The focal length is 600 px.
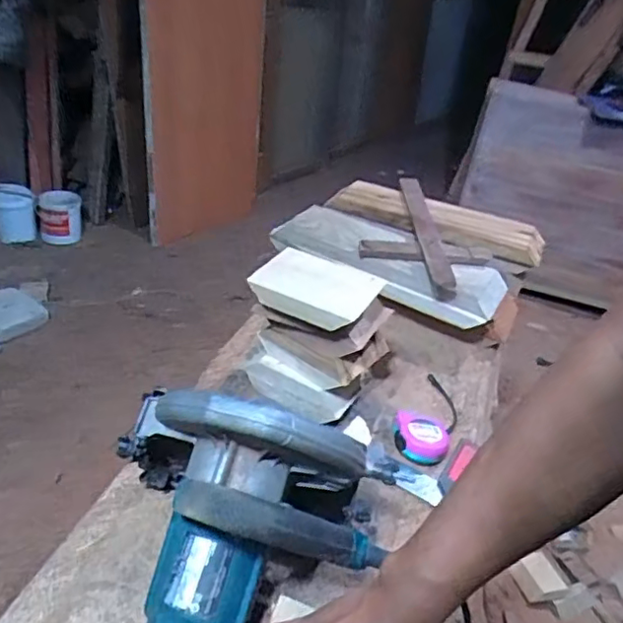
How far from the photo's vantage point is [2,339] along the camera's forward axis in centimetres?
214.1

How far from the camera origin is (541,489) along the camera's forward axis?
400mm

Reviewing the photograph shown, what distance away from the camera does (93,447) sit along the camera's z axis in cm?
182.7

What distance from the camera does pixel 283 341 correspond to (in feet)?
2.634

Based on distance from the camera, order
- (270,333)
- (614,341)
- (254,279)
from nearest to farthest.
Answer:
(614,341) < (254,279) < (270,333)

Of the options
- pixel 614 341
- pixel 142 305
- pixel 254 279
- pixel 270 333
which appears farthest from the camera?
pixel 142 305

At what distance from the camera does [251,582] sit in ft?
1.739

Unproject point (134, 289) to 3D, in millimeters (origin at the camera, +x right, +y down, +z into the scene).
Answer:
(-752, -95, 2528)

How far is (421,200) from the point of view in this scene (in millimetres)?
1145

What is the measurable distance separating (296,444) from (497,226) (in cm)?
74.1

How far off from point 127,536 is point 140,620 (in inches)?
3.74

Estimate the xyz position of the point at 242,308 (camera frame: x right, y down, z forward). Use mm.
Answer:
(-293, -15, 2556)

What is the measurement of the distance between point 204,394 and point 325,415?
289mm

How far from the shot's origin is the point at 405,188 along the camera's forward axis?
1177mm

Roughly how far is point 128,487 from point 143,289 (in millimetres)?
1928

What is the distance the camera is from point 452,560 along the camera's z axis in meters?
0.419

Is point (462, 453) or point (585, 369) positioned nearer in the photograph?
point (585, 369)

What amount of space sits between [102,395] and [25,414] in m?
0.250

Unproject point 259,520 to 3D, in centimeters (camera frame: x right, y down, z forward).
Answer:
(-4.0, 16.0, 46.4)

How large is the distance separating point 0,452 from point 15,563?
365 millimetres

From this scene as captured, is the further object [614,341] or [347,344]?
[347,344]

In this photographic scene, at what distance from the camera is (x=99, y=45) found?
2.539m

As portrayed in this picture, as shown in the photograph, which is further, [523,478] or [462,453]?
[462,453]
